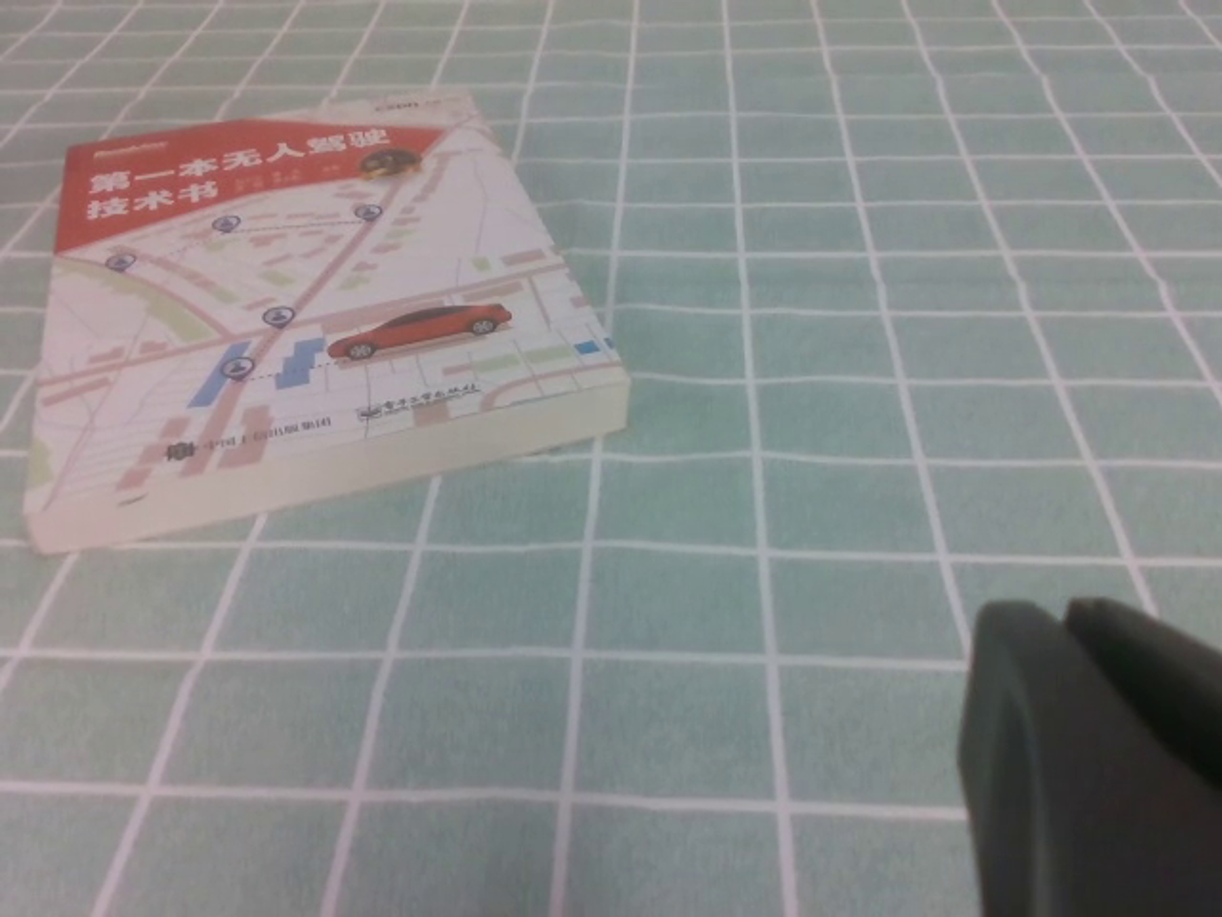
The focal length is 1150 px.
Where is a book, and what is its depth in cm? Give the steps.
Position in the image: (308, 308)
Edge pixels: (41, 358), (552, 244)
Span in the image = √((552 - 41)² + (358 - 244)²) = 524 px
True span ≈ 18.2 cm
Depth = focal length · true span / span in the image = 1150 · 18.2 / 524 = 39.9 cm
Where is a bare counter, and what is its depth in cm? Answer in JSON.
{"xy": [860, 480], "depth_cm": 34.8}
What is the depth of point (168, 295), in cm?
42.3
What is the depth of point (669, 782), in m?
0.269
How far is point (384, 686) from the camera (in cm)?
29.4
